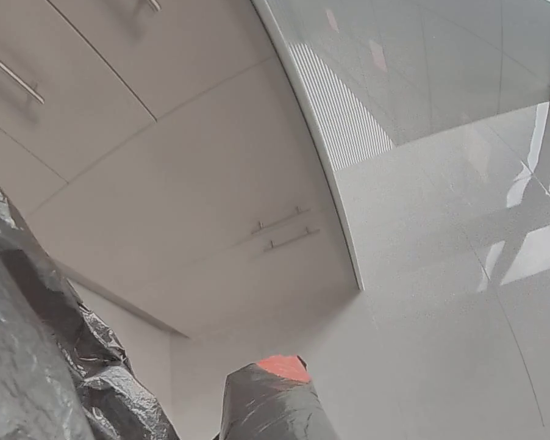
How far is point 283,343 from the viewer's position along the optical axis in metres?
1.02

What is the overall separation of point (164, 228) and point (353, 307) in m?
0.66

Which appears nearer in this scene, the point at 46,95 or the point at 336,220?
the point at 46,95

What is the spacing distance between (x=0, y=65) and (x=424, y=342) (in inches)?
45.25

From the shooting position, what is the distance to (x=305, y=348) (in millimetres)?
987

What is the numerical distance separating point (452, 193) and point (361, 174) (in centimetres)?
36.9

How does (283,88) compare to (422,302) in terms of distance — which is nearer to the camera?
(283,88)

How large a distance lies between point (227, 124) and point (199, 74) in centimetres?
10.1

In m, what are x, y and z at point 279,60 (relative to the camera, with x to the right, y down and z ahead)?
(0.014, -0.253, 0.505)

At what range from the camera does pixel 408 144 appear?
53.99 inches

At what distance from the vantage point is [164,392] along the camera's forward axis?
101.0cm

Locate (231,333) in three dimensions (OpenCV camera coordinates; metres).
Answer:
(-0.156, 0.417, 1.117)

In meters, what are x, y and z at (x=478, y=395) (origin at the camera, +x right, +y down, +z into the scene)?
(0.589, 0.430, 0.726)

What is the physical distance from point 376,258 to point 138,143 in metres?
0.86

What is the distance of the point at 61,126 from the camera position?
18.73 inches

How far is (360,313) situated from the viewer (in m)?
1.00

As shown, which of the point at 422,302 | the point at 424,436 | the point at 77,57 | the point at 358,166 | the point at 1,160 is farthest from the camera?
the point at 358,166

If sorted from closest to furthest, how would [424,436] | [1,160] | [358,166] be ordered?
[1,160]
[424,436]
[358,166]

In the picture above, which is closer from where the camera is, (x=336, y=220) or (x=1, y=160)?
(x=1, y=160)

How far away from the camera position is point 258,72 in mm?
511

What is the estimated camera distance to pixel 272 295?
1.01m

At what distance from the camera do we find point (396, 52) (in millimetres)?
993

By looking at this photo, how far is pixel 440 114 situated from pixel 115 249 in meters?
1.27
